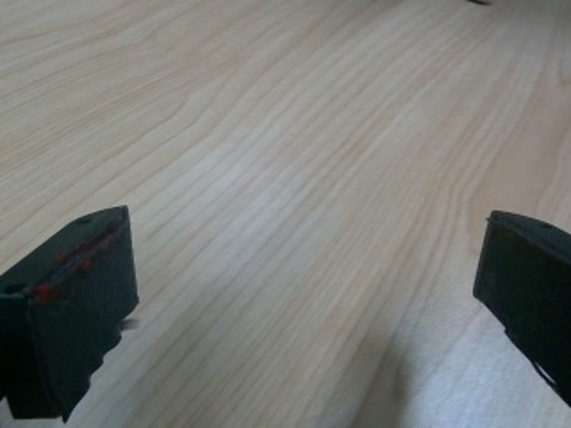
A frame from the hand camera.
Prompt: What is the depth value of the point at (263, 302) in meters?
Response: Around 0.119m

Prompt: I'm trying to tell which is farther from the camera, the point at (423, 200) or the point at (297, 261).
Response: The point at (423, 200)

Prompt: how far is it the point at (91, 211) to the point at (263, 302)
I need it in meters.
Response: Around 0.068m

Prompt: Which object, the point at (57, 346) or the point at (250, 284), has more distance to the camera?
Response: The point at (250, 284)

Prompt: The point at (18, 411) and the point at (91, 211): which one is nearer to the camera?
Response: The point at (18, 411)

